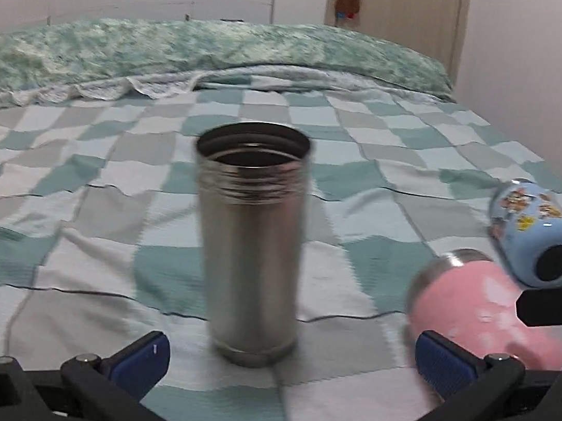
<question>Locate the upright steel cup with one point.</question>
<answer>x=252, y=246</answer>
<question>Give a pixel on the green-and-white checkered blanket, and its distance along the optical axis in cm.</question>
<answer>x=36, y=215, 36.9 centimeters</answer>
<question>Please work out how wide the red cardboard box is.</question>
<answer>This photo doesn't show any red cardboard box.</answer>
